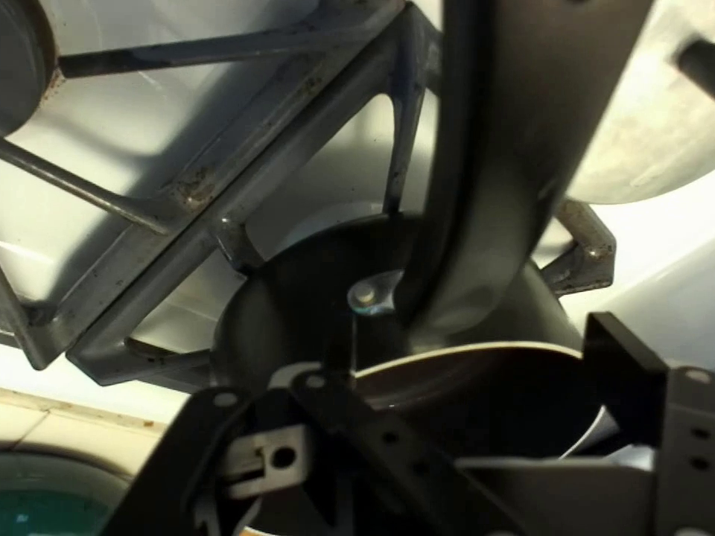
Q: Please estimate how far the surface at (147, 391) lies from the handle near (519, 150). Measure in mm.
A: 328 millimeters
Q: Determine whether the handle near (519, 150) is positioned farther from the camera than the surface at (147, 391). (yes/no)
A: no
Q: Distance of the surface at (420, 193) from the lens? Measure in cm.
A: 28.4 centimeters
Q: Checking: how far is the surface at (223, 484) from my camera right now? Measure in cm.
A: 10.5 centimeters
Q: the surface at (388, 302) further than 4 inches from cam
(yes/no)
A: yes
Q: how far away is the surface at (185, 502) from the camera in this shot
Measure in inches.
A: 3.4 inches
